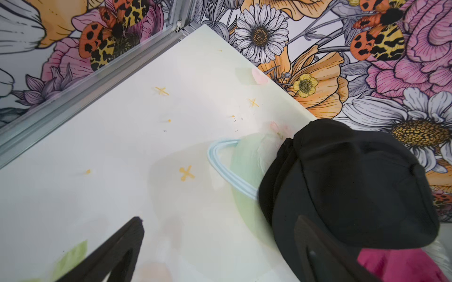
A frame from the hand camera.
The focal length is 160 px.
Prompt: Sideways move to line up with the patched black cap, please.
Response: Right: 161 mm.

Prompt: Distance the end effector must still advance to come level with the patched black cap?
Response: 99 mm.

